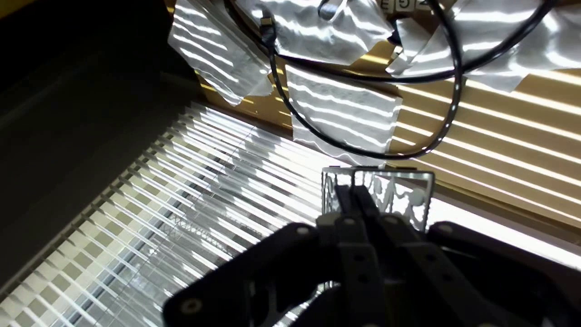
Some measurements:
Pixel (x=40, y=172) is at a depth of 68.6 cm.
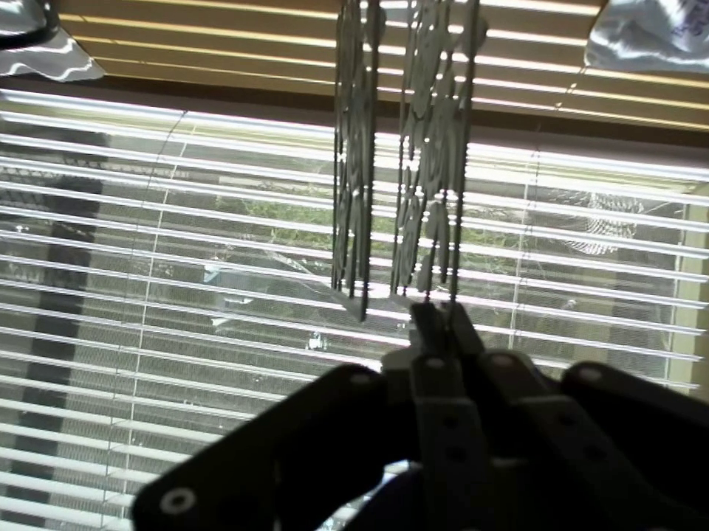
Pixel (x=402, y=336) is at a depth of 46.8 cm.
